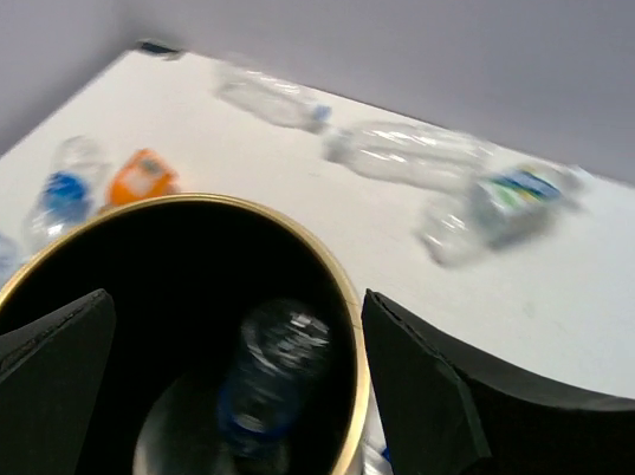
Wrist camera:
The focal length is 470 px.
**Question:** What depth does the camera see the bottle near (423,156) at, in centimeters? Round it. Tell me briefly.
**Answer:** From the lens, the bottle near (423,156) is about 65cm away.

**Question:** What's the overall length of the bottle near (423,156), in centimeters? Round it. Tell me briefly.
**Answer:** A ruler laid along the bottle near (423,156) would read about 22cm.

